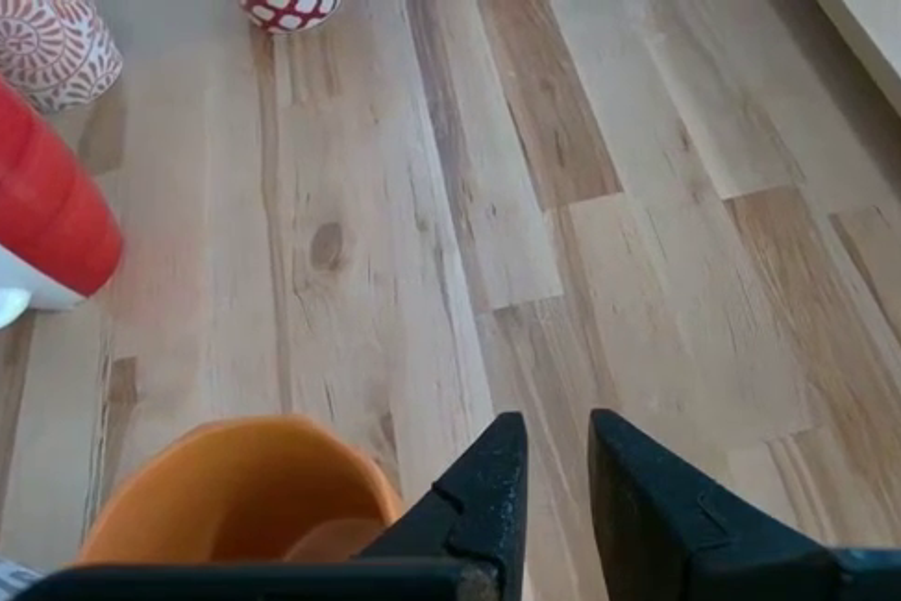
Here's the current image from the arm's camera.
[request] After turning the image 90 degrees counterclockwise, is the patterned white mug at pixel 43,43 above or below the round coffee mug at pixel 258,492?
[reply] Below.
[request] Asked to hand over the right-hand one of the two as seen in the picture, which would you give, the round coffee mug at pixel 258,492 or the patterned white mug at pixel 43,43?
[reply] The round coffee mug.
